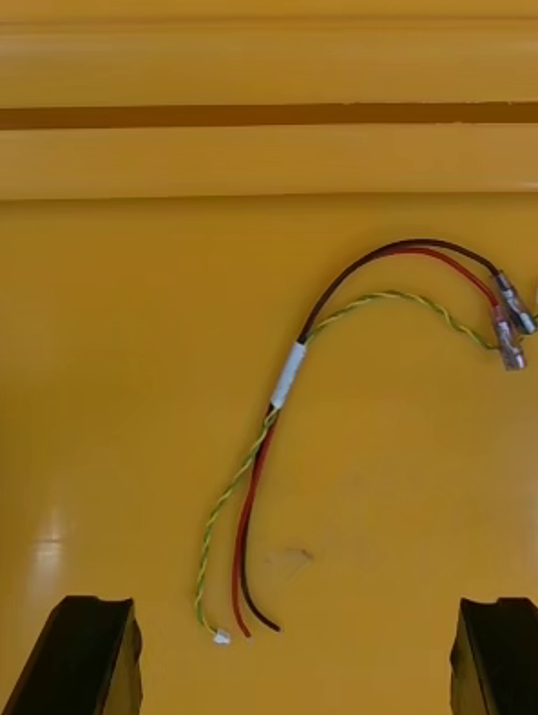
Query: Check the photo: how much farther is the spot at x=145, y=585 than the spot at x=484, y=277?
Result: 51 millimetres
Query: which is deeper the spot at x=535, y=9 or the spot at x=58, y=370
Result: the spot at x=58, y=370
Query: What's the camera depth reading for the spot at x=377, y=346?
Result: 237 millimetres
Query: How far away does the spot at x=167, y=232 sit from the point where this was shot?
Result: 222 millimetres
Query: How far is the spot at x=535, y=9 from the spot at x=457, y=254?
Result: 76 millimetres
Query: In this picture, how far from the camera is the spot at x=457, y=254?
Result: 224 millimetres
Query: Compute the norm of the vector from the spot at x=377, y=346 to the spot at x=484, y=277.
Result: 41 millimetres
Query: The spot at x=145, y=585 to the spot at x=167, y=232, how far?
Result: 135 millimetres
